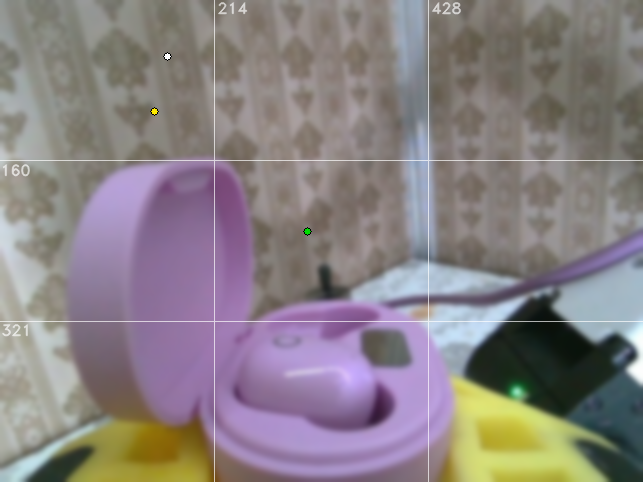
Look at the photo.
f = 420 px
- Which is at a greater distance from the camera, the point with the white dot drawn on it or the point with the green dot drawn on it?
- The point with the green dot drawn on it.
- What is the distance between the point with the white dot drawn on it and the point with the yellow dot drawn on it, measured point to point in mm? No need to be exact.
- 75 millimetres.
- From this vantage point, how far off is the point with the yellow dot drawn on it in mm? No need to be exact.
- 546 millimetres.
